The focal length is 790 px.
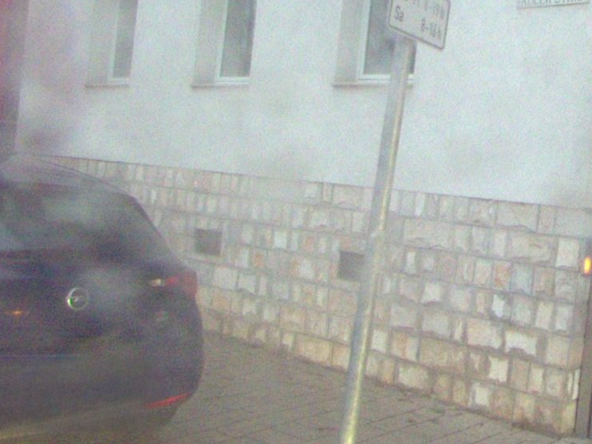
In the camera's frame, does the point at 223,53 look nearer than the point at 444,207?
No

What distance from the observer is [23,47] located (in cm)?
1169

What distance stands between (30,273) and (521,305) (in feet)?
10.1

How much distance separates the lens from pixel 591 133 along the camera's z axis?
4949 mm

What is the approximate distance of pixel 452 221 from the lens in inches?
226

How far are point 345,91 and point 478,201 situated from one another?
1.63 m

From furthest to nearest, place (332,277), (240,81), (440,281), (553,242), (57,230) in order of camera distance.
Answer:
1. (240,81)
2. (332,277)
3. (440,281)
4. (553,242)
5. (57,230)

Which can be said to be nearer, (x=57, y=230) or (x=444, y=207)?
(x=57, y=230)

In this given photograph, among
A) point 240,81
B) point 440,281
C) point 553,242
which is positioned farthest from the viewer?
point 240,81

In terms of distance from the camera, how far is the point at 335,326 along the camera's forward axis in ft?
21.7

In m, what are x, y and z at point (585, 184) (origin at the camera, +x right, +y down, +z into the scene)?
(1.89, -0.24, 4.97)

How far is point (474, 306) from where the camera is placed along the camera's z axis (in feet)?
18.2

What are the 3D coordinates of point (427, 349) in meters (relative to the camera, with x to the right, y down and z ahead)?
(0.98, 0.91, 5.84)

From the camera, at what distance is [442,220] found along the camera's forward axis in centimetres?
581

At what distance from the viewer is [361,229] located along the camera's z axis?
21.1 ft

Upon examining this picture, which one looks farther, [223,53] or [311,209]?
[223,53]

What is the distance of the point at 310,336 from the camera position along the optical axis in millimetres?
6800

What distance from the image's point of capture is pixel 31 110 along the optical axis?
34.6ft

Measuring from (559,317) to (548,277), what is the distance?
0.88 feet

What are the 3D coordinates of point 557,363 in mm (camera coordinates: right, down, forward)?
(1725, 906, 5030)

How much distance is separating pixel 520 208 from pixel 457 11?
2271 mm

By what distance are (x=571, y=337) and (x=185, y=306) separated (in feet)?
8.06

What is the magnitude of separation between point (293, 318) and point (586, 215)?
286 cm
